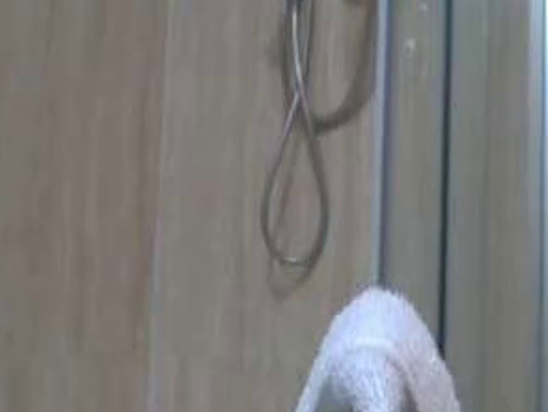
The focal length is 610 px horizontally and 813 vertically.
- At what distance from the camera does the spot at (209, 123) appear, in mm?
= 1010
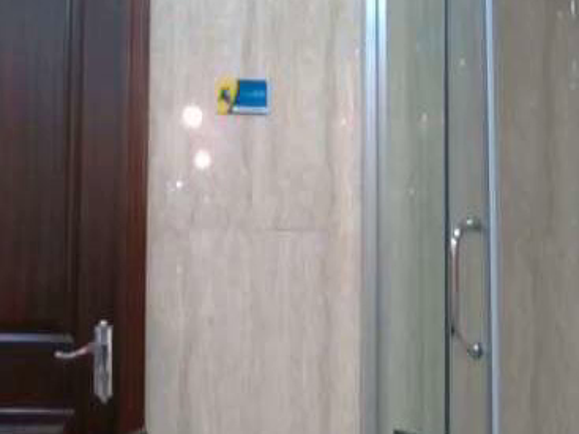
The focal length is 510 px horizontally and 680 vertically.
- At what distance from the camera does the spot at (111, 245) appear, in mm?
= 1229
